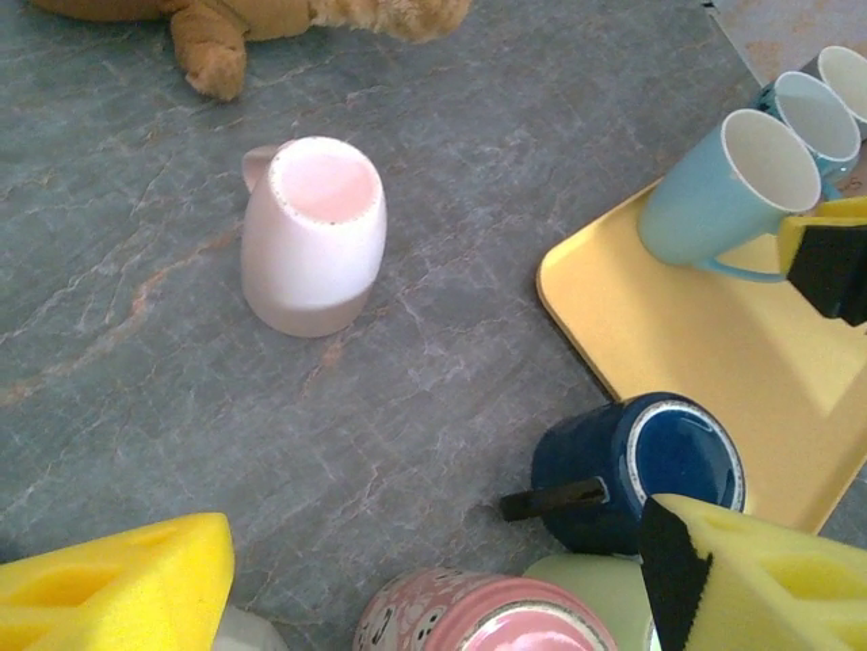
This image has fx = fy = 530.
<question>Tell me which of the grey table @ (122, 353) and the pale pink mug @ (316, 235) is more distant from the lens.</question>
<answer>The grey table, by depth.</answer>
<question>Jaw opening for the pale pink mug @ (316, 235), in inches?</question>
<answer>Something like 2.9 in.</answer>
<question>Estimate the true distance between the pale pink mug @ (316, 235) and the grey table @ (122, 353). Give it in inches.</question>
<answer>That's roughly 5.5 in.</answer>
